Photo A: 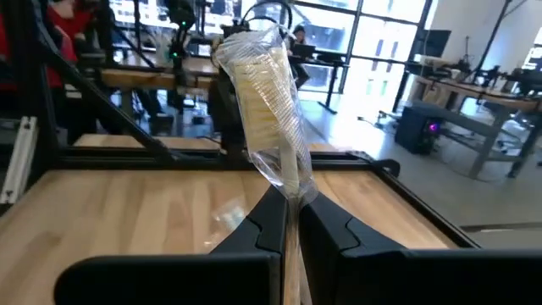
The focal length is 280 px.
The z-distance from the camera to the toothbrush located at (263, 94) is 0.3 feet.
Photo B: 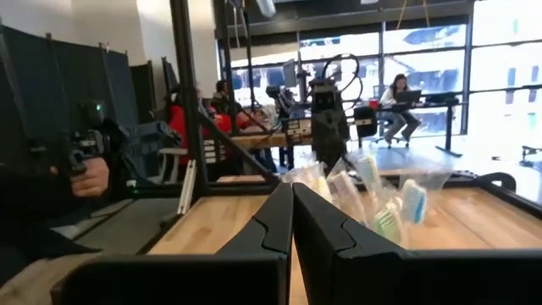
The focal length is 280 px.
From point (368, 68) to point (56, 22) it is 13.6 feet.
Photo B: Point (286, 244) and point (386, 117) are 15.1 feet apart.
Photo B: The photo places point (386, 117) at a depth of 14.0 feet.
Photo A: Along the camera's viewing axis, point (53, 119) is 1.6 feet out.
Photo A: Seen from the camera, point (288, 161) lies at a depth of 0.3 feet.
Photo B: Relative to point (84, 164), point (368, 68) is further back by 12.2 feet.
